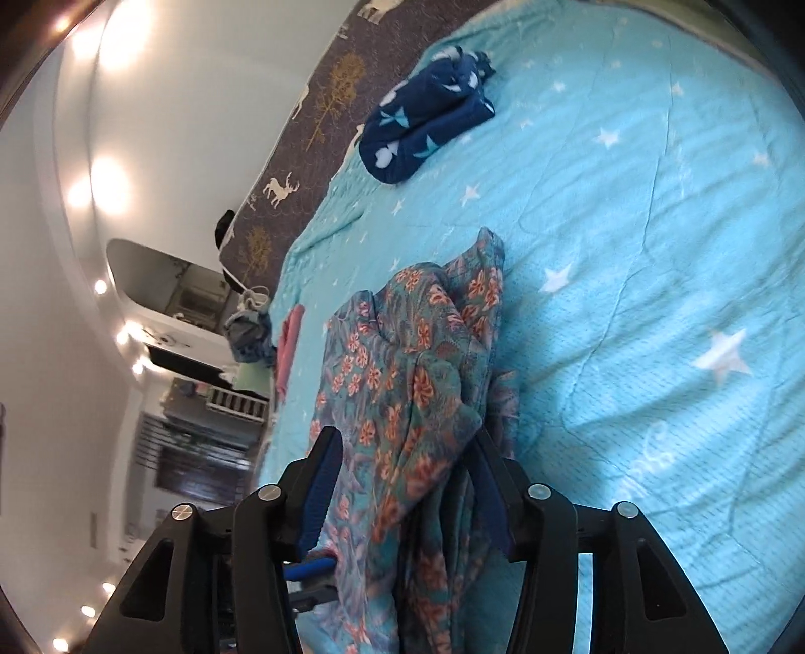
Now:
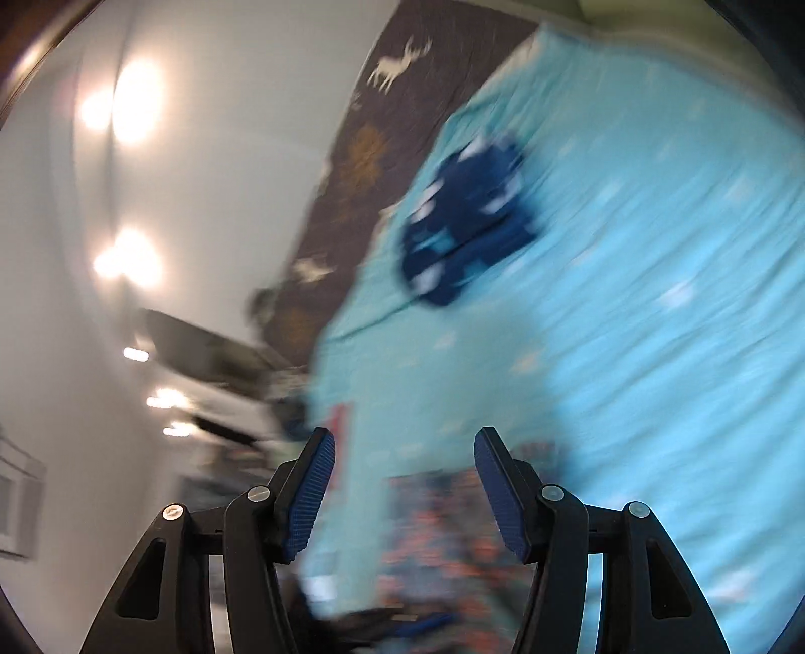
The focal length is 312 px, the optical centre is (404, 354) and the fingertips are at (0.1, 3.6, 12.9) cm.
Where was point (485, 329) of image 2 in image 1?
[430, 187]
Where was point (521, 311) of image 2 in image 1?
[464, 167]
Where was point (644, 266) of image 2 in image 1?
[575, 129]
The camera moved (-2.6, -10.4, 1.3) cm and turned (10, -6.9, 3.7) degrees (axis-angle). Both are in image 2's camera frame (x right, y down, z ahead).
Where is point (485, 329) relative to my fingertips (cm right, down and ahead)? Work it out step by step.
Match in image 1: (430, 187)
Lens distortion: too large to triangulate
Depth by eye ~ 31.8 cm
Right of the camera ~ 8.4 cm
Down from the camera ~ -2.5 cm
From the fingertips = (right, down, depth) - fingertips = (8.4, -2.5, 31.8) - (0.1, 3.6, 12.9) = (8.3, -6.1, 18.9) cm
Would closing now pinch that exact spot? no
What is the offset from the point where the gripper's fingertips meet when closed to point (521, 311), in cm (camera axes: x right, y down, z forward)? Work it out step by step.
Match in image 1: (464, 167)
Lens distortion: too large to triangulate
Depth by eye ~ 27.8 cm
Right of the camera ~ 11.0 cm
Down from the camera ~ -4.1 cm
From the fingertips = (right, down, depth) - fingertips = (11.0, -4.1, 27.8) - (0.1, 3.6, 12.9) = (10.9, -7.7, 14.9) cm
Would closing now pinch that exact spot? no
